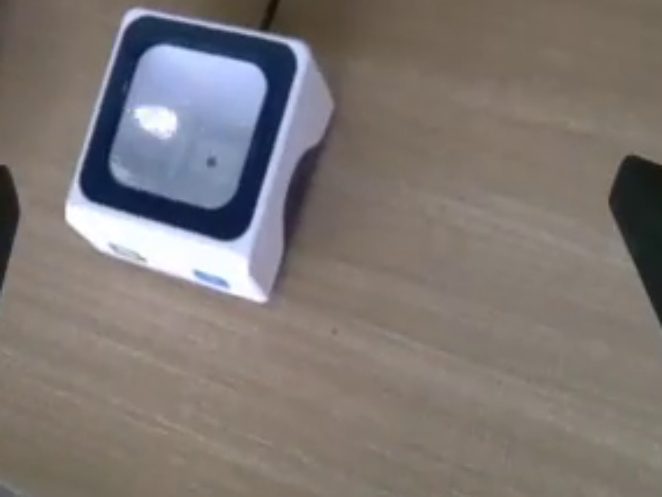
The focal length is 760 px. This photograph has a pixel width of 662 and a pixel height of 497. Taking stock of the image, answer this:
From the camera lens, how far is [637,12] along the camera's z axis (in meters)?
0.391

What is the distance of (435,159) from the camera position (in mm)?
384

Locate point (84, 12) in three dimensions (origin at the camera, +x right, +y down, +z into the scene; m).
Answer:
(-0.145, -0.139, 0.429)

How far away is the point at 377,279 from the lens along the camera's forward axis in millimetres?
373

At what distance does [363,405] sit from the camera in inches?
14.15

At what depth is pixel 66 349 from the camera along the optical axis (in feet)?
1.249

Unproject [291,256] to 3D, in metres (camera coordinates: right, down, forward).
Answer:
(-0.021, 0.004, 0.380)

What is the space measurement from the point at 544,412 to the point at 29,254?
0.270m

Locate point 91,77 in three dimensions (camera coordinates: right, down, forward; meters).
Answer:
(-0.137, -0.098, 0.419)

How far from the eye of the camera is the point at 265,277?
0.361m

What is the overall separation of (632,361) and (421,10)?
0.201 meters

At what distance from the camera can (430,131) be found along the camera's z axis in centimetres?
38.7

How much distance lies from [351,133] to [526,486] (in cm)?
18.5

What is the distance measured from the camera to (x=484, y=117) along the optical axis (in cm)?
38.6

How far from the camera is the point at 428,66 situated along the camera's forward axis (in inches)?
15.58

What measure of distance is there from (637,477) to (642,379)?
1.63 inches

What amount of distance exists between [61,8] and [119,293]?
0.180 metres

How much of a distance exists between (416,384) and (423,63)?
16.3cm
